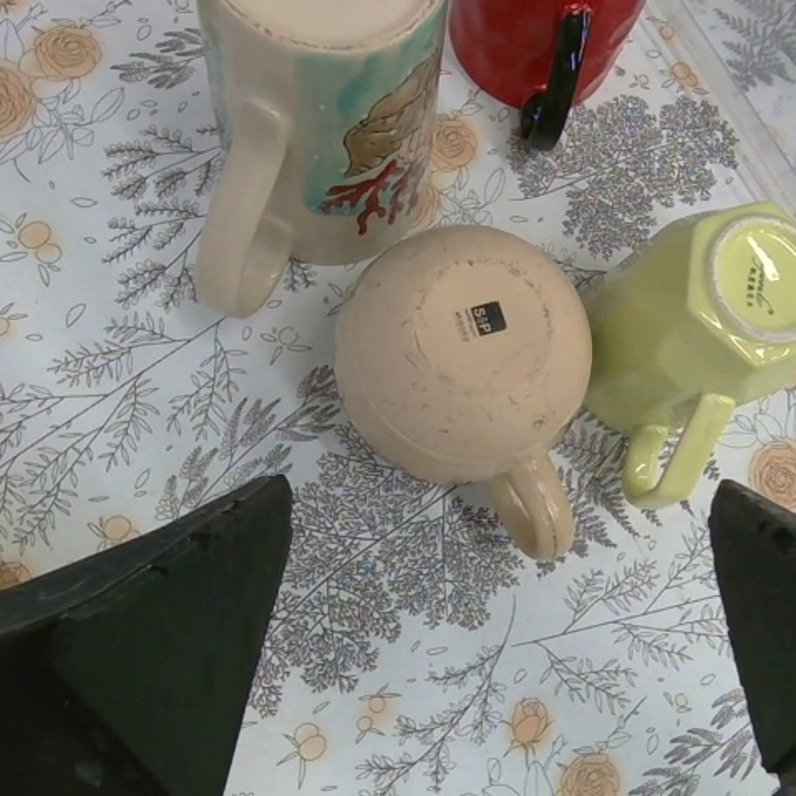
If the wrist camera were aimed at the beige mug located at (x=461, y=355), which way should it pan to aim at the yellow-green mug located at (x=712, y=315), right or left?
Right
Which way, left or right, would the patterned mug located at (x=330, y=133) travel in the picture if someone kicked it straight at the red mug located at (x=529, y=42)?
Right
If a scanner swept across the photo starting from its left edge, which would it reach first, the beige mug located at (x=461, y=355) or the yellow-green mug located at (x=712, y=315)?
The beige mug
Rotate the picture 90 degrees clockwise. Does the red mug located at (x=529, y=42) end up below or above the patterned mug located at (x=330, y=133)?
Below
